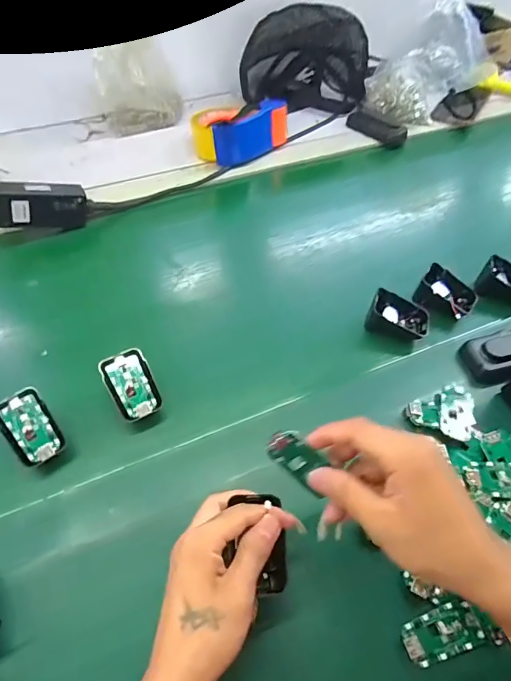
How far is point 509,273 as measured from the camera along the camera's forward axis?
0.541 m

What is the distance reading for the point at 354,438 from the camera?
0.914ft

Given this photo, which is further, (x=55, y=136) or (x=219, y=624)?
(x=55, y=136)

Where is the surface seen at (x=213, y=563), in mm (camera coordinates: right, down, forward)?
(-28, 149, 276)

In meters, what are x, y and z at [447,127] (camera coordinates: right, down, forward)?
(0.362, -0.401, 0.825)

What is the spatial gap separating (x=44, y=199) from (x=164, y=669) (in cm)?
53.3

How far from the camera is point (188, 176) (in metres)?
0.684

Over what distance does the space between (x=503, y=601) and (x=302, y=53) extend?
0.977 m

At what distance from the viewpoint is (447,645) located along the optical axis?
31.7 centimetres

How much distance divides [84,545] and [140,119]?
2.335 ft

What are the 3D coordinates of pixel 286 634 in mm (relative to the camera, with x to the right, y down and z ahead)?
(23, 220, 308)

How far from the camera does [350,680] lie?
29.3 centimetres

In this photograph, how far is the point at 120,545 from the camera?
1.208ft

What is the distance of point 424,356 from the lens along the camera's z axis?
830 millimetres

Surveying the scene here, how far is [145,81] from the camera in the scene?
2.327ft

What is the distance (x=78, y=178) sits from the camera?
2.249 ft

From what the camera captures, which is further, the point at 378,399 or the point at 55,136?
the point at 378,399

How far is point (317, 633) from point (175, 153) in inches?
29.17

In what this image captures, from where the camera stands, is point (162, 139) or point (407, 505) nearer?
point (407, 505)

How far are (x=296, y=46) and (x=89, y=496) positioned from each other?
92.8 cm

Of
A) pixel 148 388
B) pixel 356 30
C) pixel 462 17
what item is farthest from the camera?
pixel 356 30

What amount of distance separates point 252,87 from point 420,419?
0.707 metres

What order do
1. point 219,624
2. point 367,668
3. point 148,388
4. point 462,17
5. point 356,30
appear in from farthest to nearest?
point 356,30 > point 462,17 > point 148,388 > point 367,668 > point 219,624
